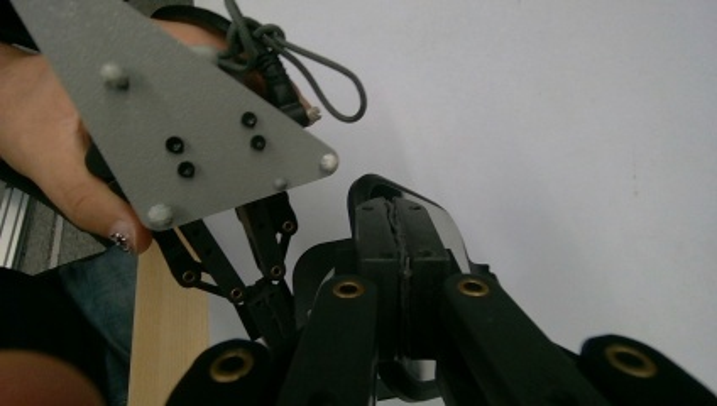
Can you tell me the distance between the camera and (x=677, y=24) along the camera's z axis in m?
0.33

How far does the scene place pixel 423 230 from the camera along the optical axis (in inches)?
3.46

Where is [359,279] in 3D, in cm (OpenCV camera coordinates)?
(0.0, 1.5, 7.2)

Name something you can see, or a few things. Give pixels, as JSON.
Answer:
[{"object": "looped grey cable", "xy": [322, 83]}]

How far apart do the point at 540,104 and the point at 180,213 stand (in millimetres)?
302

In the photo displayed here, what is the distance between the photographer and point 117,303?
1.136ft

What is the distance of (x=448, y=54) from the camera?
1.113ft

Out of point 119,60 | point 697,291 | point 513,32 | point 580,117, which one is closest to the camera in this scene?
point 119,60

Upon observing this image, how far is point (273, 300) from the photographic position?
6.83 inches

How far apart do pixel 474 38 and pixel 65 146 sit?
1.087 feet

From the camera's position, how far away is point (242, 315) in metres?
0.17

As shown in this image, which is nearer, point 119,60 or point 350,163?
point 119,60

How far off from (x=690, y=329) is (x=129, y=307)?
1.446 ft

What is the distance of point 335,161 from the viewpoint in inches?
4.64

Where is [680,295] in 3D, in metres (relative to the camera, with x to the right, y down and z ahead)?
(0.210, 0.060, 0.237)

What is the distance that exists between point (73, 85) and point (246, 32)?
0.183ft

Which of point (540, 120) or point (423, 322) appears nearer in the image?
point (423, 322)

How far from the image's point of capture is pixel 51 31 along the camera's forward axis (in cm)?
8.1
